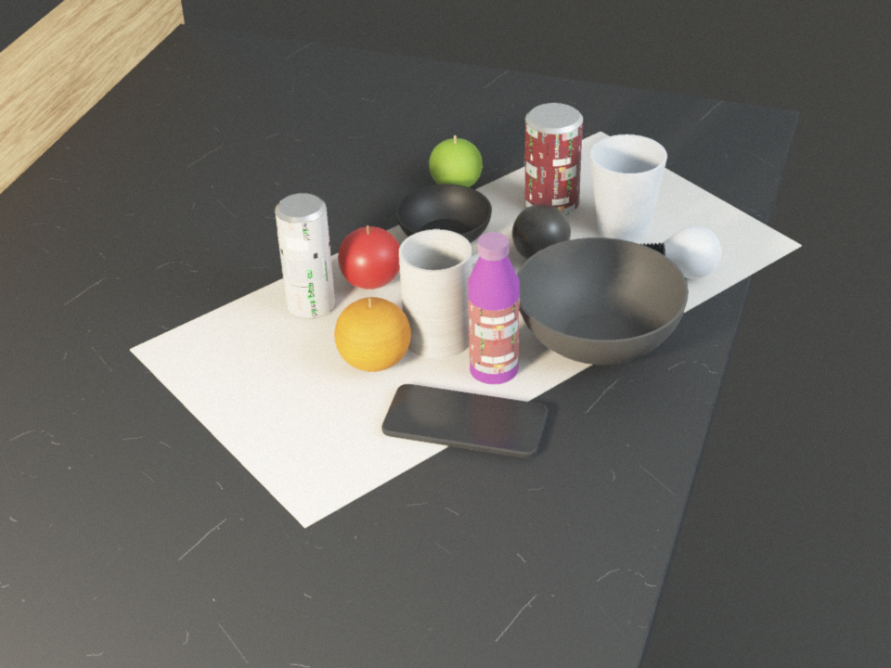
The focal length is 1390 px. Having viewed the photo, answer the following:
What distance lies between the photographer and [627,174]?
5.064 ft

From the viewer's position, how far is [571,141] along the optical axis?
1595 mm

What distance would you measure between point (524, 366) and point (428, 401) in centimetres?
11.7

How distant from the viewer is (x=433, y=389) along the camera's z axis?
141.2cm

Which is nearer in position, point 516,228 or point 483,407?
point 483,407

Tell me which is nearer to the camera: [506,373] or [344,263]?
[506,373]

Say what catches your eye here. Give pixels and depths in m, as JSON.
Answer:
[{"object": "mug", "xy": [436, 291], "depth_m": 1.407}]

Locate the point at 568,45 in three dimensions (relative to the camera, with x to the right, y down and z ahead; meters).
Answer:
(0.309, -0.725, 3.507)

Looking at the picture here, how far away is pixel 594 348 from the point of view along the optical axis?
138.0 cm

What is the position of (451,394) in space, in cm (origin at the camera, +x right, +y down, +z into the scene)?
(0.6, 6.1, 140.5)

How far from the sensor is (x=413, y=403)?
1397 millimetres

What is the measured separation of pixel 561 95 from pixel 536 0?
1.91 m

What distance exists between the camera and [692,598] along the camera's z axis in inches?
83.26

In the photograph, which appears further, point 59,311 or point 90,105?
point 90,105

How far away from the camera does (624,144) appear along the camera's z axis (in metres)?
1.61

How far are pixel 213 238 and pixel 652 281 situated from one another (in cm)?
52.0

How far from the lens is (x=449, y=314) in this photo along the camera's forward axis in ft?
4.68

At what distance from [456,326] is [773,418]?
1.14 metres
